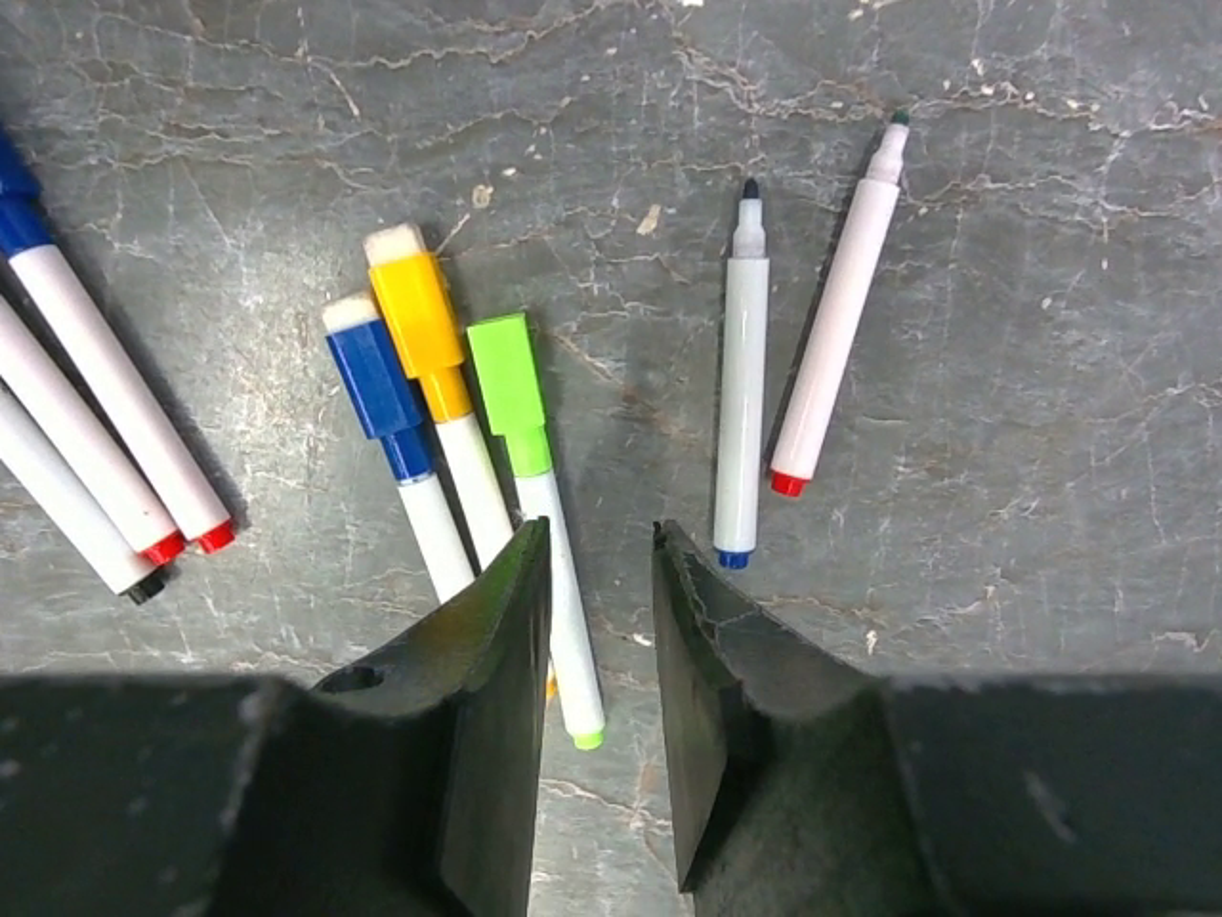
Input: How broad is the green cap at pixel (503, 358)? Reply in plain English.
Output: The green cap at pixel (503, 358) is roughly 1.2 centimeters across.
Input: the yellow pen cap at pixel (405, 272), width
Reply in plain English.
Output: The physical width of the yellow pen cap at pixel (405, 272) comes out to 1.3 centimeters.
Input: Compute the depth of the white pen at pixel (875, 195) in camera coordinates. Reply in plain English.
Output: In this image, the depth of the white pen at pixel (875, 195) is roughly 15.9 centimeters.
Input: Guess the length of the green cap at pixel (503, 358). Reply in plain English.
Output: The estimated length of the green cap at pixel (503, 358) is 3.5 centimeters.
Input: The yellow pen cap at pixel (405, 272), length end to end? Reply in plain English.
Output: In real life, the yellow pen cap at pixel (405, 272) is about 4.1 centimeters long.
